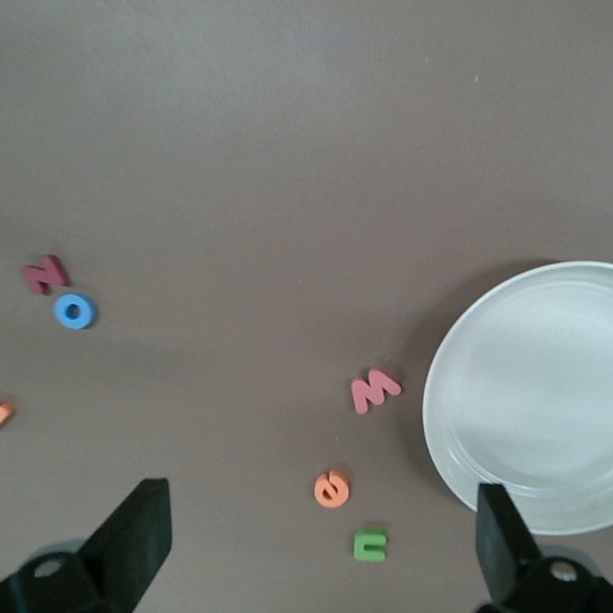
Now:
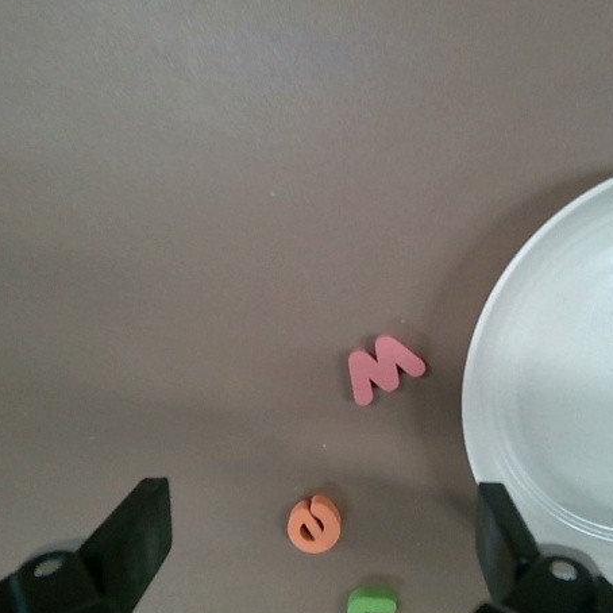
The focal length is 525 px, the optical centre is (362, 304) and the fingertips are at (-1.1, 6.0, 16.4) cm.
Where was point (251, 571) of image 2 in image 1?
[290, 520]
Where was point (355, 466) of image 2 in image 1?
[357, 451]
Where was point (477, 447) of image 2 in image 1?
[434, 441]
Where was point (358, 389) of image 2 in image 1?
[358, 403]
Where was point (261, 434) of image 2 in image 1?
[294, 432]
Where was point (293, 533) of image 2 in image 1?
[318, 495]
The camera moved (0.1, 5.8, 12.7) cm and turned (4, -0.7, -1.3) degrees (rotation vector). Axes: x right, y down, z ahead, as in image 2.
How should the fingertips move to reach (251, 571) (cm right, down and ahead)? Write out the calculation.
In image 1: (290, 520)
Lens distortion: small
With the camera's turn undone = (290, 520) rotated by (-4, 0.7, 1.3) degrees = (289, 562)
Disparity in x = 289 − 251 = 38 px
Pixels from centre = 289 − 362 = -73 px
Depth = (focal length × move right − pixels from centre × move ahead) / disparity = (525 × 0.1 − (-73) × 12.7) / 38 = (52.5 − (-927.1)) / 38 = 979.6 / 38 = 25.8 cm
Right of the camera ≈ -5.5 cm
Down from the camera ≈ 13.3 cm
From the fingertips = (right, down, depth) − fingertips = (-5.5, 13.3, 25.8) − (-1.1, 6.0, 16.4) = (-4.4, 7.3, 9.4) cm
Would closing now pinch that exact spot? no
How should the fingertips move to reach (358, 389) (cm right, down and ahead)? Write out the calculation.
In image 1: (358, 403)
Lens distortion: small
With the camera's turn undone = (358, 403) rotated by (-4, 0.7, 1.3) degrees = (362, 441)
Disparity in y = 441 − 389 = 52 px
Pixels from centre = 441 − 304 = 137 px
Depth = (focal length × move down − pixels from centre × move ahead) / disparity = (525 × 5.8 − 137 × 12.7) / 52 = (3045 − 1739.9) / 52 = 1305.1 / 52 = 25.1 cm
Right of the camera = (x − centre x) × depth / focal length = (358 − 362) × 25.1 / 525 = -0.2 cm
Down from the camera = (y − centre y) × depth / focal length = (389 − 304) × 25.1 / 525 = 4.1 cm
From the fingertips = (right, down, depth) − fingertips = (-0.2, 4.1, 25.1) − (-1.1, 6.0, 16.4) = (0.9, -1.9, 8.7) cm
Would closing now pinch that exact spot? no
